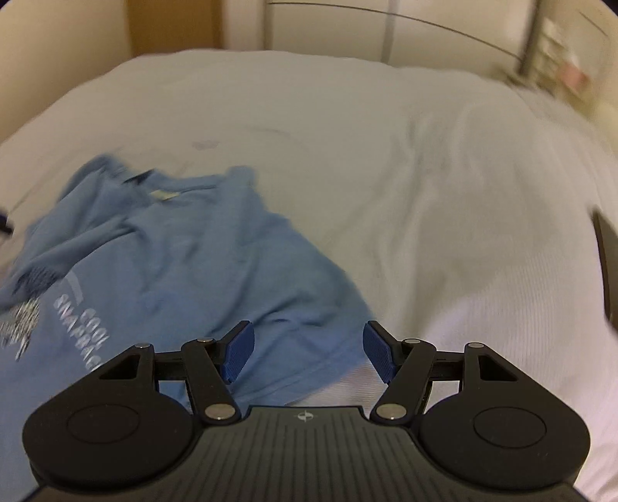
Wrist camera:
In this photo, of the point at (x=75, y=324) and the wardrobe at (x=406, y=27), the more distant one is the wardrobe at (x=406, y=27).
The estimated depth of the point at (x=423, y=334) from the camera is 17.0 cm.
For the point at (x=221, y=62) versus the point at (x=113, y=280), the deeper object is the point at (x=221, y=62).
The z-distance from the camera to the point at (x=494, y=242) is 19.7 cm.
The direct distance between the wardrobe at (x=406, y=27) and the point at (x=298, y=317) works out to 156.6 cm.
